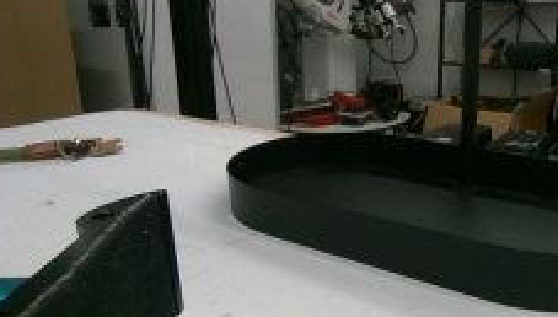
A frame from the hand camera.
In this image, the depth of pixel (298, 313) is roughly 23 centimeters.
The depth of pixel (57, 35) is 195 centimeters.
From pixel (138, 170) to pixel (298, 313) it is 28 centimeters.
